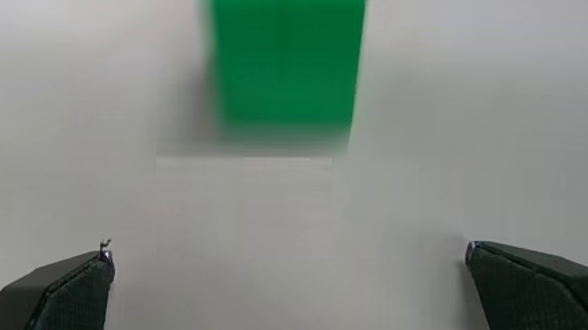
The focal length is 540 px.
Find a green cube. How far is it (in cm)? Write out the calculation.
Location: (288, 18)
Edges: (210, 23), (362, 23)
Size in pixels = 362 − 210 = 152 px
True size ≈ 3.0 cm
Depth = focal length × true size / size in pixels = 540 × 3.0 / 152 = 10.7 cm
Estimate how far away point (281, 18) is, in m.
0.104
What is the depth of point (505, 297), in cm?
8.8
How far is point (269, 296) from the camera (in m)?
0.101
